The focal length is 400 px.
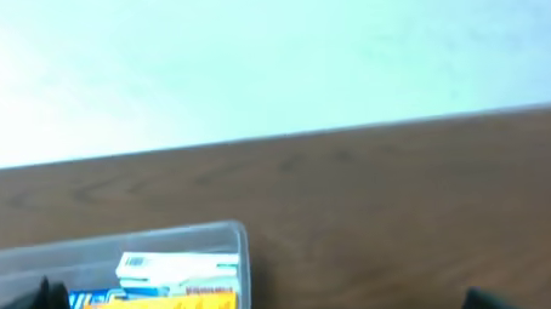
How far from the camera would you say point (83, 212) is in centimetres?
58.0

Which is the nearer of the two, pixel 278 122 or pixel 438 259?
pixel 438 259

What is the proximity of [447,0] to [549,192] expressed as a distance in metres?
0.294

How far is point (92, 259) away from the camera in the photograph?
39.7cm

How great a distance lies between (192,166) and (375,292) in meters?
0.362

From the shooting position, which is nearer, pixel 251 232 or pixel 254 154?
pixel 251 232

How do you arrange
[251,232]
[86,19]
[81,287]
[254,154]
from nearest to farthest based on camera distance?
[81,287]
[251,232]
[86,19]
[254,154]

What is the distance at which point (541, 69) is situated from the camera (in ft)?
2.080

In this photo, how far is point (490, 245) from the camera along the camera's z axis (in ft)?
1.484

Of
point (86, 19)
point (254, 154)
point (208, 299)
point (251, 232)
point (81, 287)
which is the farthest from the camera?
point (254, 154)

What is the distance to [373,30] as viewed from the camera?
58.9 cm

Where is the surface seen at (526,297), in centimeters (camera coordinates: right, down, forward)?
(25.1, 14.4, 39.3)

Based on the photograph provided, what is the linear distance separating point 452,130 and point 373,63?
175mm

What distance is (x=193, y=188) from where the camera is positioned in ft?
1.977

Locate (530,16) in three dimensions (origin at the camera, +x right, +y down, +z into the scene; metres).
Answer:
(0.370, -0.200, 0.588)

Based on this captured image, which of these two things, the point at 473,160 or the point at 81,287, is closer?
the point at 81,287

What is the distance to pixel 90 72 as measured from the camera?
2.002 feet

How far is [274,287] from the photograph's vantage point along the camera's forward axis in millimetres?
435

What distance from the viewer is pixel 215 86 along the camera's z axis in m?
0.629

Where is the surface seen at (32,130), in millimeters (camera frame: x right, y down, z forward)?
(-421, -42, 667)

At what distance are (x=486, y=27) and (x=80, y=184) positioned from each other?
67.8 cm

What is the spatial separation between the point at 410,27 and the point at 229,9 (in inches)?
10.38

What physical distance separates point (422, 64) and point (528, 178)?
0.222 metres
